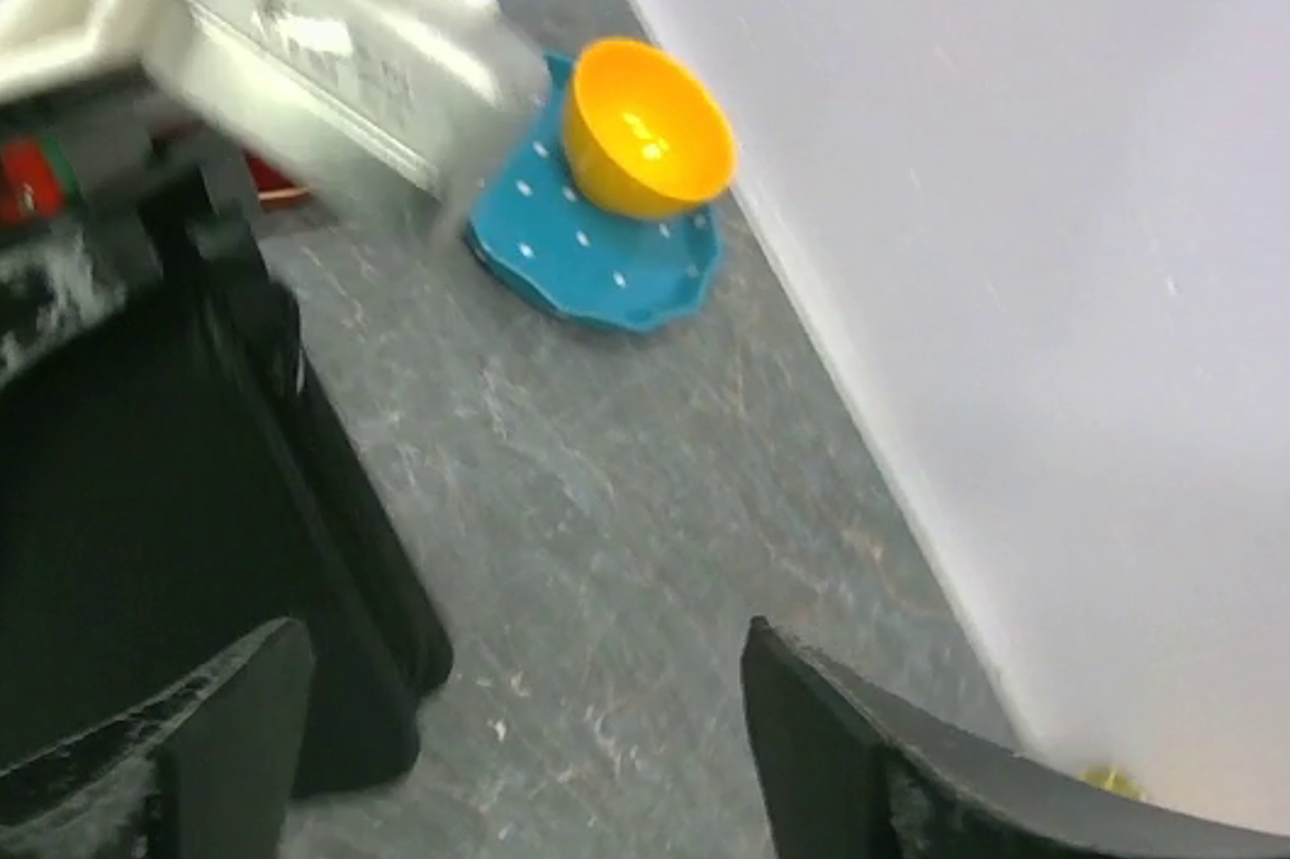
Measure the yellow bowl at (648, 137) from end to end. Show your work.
Real span ≈ 11.2 cm
Edges: (603, 39), (677, 211)
Span in the image = √((677 − 603)² + (211 − 39)²) = 187 px
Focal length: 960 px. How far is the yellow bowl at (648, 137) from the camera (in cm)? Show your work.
Distance from the camera = focal length × real span / span in the image = 960 × 11.2 / 187 = 57.5 cm
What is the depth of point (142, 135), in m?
0.142
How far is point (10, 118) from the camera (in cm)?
11.5
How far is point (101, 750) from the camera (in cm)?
9.4
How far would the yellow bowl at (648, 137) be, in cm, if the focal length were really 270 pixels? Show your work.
Distance from the camera = focal length × real span / span in the image = 270 × 11.2 / 187 = 16.2 cm
